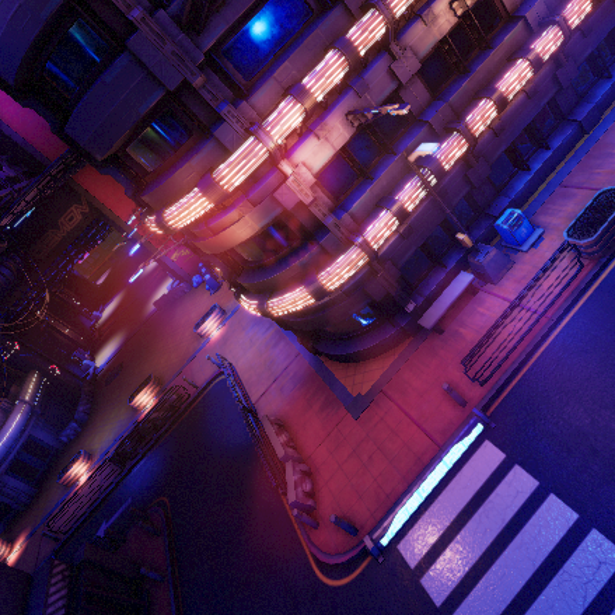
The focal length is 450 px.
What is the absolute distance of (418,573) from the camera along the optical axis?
1238 cm

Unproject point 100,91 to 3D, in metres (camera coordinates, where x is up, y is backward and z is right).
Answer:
(5.75, -11.10, -5.52)

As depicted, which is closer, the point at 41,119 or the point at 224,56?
the point at 224,56

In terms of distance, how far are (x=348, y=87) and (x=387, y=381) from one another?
1008 cm

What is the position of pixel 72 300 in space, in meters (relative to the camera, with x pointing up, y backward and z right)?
(1.11, -51.80, -27.56)

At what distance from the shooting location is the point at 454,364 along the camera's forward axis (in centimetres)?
1505

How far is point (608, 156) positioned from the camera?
51.6ft

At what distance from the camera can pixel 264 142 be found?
1175 centimetres

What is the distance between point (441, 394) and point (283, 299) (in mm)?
5887

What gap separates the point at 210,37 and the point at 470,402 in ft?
41.7

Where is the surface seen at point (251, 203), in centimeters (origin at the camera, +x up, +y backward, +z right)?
(324, -1337, -173)

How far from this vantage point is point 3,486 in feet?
103

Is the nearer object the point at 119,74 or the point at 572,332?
the point at 119,74

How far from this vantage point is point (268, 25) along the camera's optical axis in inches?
480

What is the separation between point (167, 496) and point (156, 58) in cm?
1897

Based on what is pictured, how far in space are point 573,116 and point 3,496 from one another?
3964cm

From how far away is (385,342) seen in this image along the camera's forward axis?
56.1 feet

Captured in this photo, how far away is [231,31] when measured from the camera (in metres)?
11.7

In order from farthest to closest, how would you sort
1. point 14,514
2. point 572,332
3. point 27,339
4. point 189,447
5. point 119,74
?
point 27,339
point 14,514
point 189,447
point 572,332
point 119,74

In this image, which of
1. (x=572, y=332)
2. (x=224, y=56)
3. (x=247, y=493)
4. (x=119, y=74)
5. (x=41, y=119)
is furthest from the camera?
(x=41, y=119)

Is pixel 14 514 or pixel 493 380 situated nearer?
pixel 493 380

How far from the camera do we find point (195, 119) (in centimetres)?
1215

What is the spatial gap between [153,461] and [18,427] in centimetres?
1356
